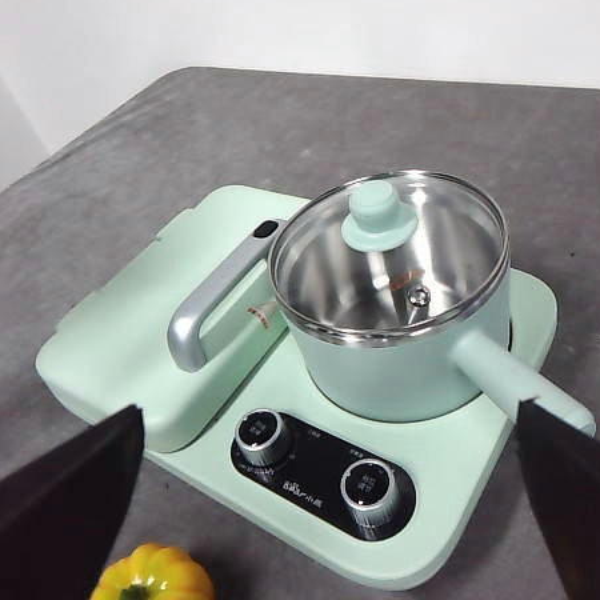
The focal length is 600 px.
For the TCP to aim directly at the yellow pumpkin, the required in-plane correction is 11 centimeters to the left and 23 centimeters down.
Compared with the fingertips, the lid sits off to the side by 4 centimeters to the right.
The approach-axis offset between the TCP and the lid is 25 centimeters.
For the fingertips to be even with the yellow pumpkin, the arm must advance 17 centimeters.
